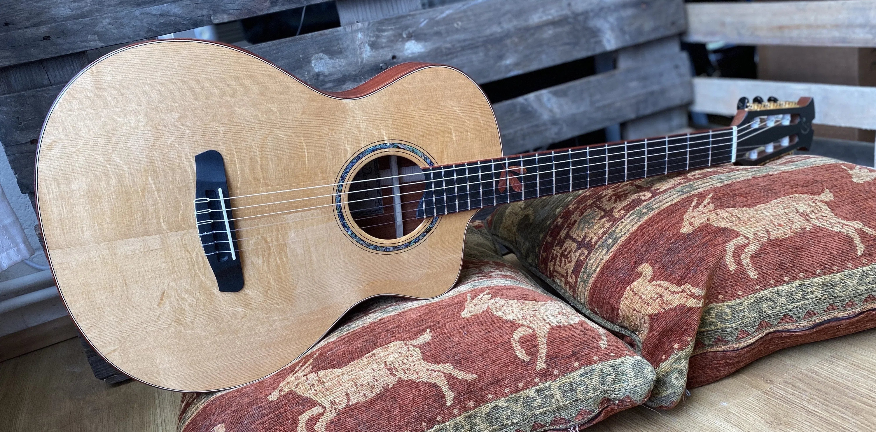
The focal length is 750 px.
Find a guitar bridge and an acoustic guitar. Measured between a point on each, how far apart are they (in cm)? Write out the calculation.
Guitar bridge: at (217, 220), depth ≈ 89.0 cm
Acoustic guitar: at (293, 197), depth ≈ 92.8 cm
Offset in the image plane ≈ 8.7 cm
Depth offset = 92.8 − 89.0 = 3.8 cm
Total distance = √(offset in the image plane² + depth offset²) = √(8.7² + 3.8²) = 9.5 cm
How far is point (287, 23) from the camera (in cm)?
129.6
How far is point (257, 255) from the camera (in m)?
0.918
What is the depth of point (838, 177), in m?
1.077
